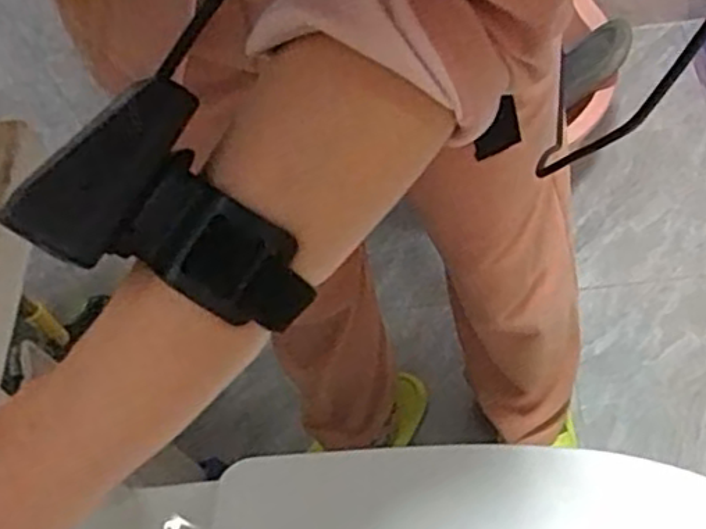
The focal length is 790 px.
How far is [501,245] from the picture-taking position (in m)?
0.64

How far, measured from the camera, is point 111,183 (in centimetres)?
28.5

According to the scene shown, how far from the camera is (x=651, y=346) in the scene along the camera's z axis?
3.629 feet

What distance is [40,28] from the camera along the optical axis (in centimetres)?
111.0

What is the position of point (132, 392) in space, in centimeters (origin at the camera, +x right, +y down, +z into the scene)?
(-7.1, 4.2, 27.7)

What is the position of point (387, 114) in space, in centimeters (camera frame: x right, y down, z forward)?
(1.2, -5.1, 26.9)

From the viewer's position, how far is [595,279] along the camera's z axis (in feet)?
3.83

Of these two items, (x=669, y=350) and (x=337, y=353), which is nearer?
(x=337, y=353)

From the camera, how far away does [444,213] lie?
688mm

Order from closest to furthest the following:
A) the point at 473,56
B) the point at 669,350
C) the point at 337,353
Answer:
the point at 473,56
the point at 337,353
the point at 669,350

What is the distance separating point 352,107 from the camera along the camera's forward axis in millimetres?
268

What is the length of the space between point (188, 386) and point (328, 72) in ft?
0.38

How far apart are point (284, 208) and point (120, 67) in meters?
0.29

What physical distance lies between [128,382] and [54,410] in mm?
26

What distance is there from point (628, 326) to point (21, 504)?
3.223 feet

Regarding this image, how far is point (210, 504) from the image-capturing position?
632 mm

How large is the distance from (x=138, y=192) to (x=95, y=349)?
55 mm

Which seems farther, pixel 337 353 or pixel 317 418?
pixel 317 418

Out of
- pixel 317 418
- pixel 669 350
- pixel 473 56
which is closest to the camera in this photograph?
pixel 473 56

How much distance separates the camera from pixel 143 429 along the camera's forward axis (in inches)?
10.96

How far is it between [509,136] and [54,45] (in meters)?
0.82

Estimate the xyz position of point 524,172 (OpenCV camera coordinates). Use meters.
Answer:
(0.134, -0.071, 0.601)
